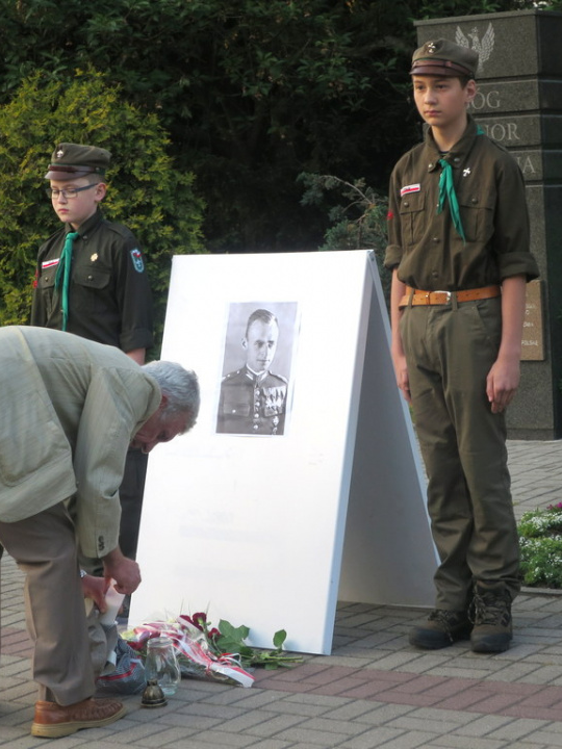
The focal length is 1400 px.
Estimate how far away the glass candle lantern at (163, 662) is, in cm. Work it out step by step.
Endpoints: (155, 636), (168, 697)
Physical span ≈ 22.1 cm
Apparent span = √((168 − 155)² + (697 − 636)²) = 62 px
Distance = focal length × physical span / apparent span = 1400 × 22.1 / 62 = 499.0 cm
